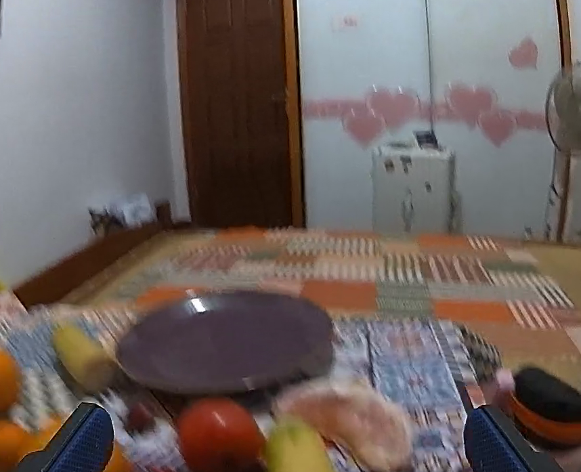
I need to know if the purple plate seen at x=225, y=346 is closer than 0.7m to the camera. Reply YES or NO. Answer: YES
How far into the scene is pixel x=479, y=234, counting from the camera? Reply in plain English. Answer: In this image, the depth of pixel x=479, y=234 is roughly 2.17m.
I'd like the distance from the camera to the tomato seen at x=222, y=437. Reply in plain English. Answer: The tomato seen at x=222, y=437 lies at roughly 0.20m from the camera.
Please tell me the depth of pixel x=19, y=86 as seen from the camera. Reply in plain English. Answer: The depth at pixel x=19, y=86 is 1.46m.
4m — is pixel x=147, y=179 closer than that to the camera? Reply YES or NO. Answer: YES
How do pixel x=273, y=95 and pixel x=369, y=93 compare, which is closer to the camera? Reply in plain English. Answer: Between pixel x=273, y=95 and pixel x=369, y=93, the one more in the foreground is pixel x=369, y=93.
